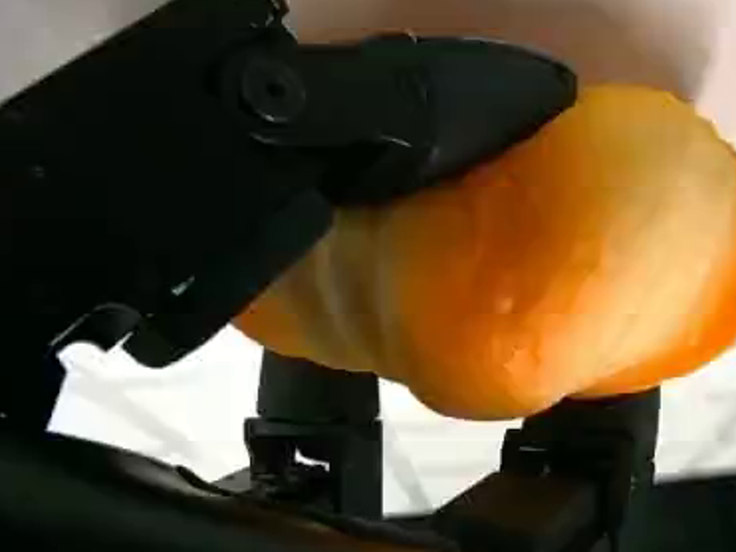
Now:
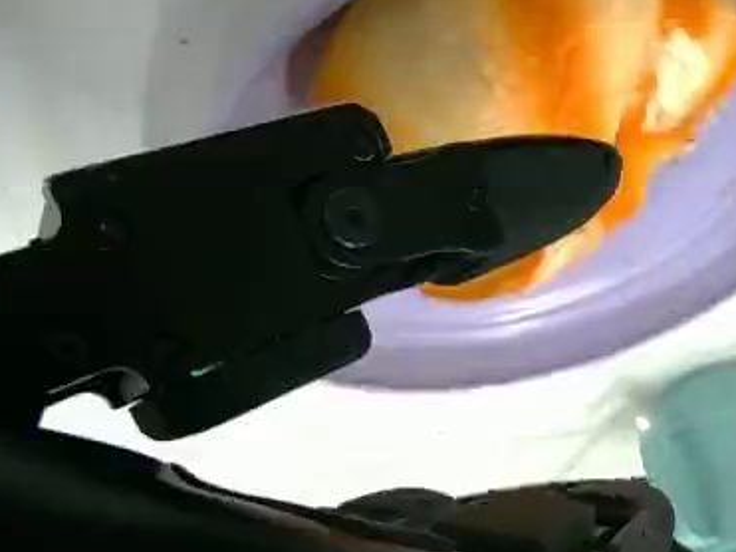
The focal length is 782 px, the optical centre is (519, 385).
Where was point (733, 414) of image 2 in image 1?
out of view
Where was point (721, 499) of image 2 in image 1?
out of view
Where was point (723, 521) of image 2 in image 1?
out of view
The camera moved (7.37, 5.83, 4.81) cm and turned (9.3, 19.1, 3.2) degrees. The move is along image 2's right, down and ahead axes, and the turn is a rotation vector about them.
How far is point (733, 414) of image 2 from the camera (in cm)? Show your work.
Match in image 1: out of view, so can't triangulate
Depth ≈ 42.3 cm
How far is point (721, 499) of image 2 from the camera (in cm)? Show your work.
Match in image 1: out of view, so can't triangulate
Depth ≈ 40.1 cm
